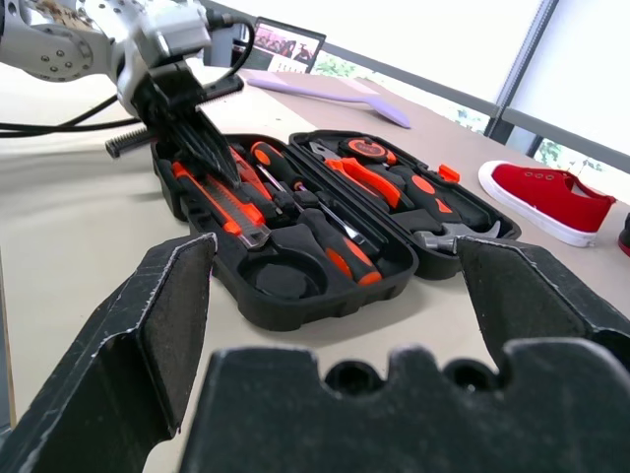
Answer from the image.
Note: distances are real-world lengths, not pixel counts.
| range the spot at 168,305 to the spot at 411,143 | 58.4 cm |
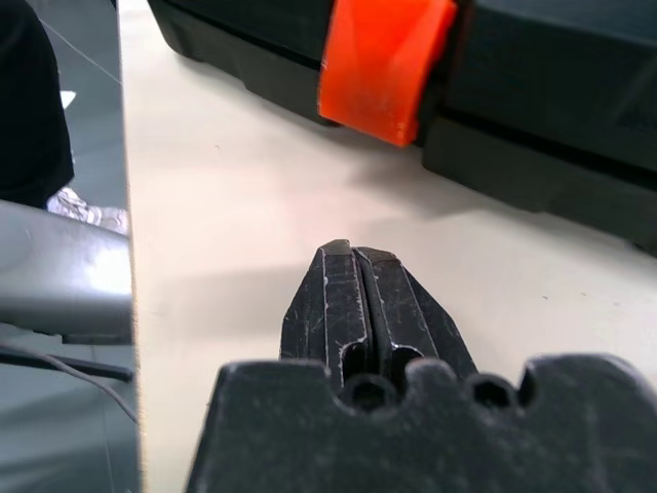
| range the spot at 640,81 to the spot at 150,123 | 15.4 cm |
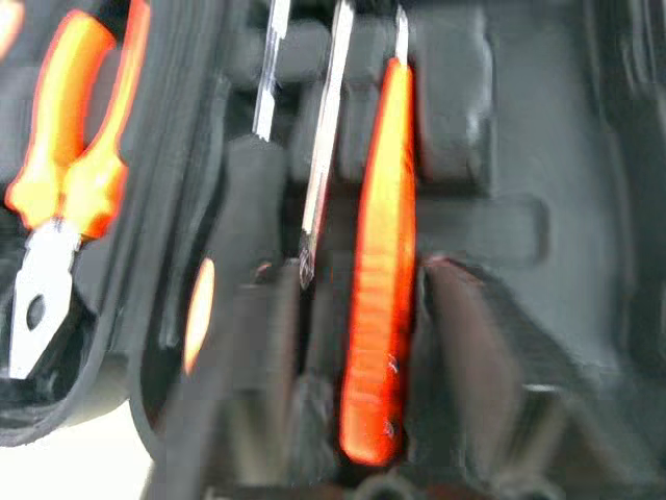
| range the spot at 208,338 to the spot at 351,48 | 9.7 cm |
